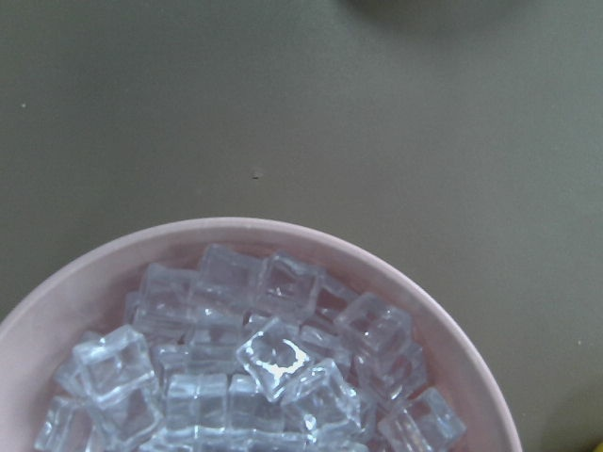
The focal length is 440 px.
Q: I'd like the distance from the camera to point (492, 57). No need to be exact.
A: 0.25 metres
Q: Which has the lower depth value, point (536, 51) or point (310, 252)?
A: point (310, 252)
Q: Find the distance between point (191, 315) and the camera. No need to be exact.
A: 0.17 metres
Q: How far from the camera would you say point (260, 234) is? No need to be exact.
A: 0.15 metres
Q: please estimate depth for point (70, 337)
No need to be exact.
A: 0.18 metres
